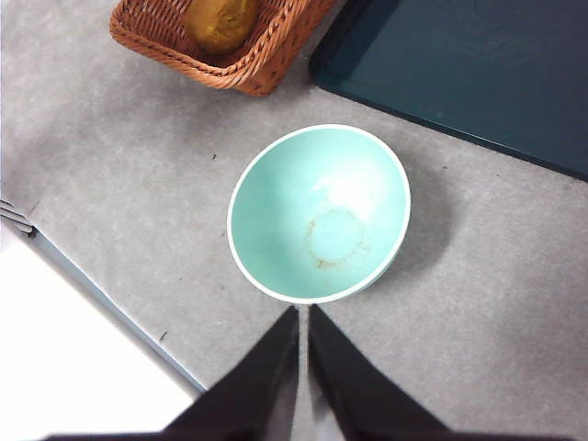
How far is the point at (39, 351) from where the picture was taken?
From the lens, the point at (39, 351) is about 0.361m away.
What's the straight distance from the point at (571, 38) over to the point at (250, 254)?
A string stretched from the point at (571, 38) to the point at (250, 254) would measure 0.273m.
Please tell me the depth of the point at (571, 38) as seen from the camera.
In camera coordinates, the point at (571, 38) has a depth of 0.294m.
